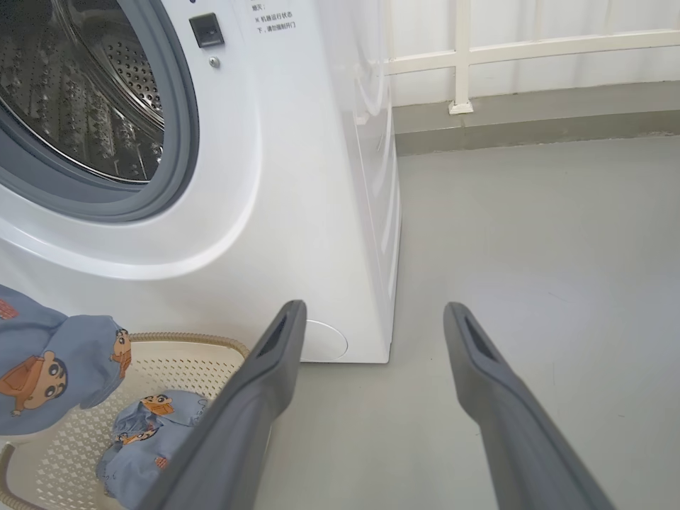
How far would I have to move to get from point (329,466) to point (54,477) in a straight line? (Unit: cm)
Somewhere around 33.5 centimeters.
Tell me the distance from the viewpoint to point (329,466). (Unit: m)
Its depth is about 0.444 meters.
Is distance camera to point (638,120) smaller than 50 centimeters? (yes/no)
no
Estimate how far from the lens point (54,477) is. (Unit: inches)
I'd say 17.0 inches.
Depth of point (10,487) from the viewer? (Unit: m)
Somewhere near 0.372 meters.
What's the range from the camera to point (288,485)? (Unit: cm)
The camera is 43.9 centimeters from point (288,485).
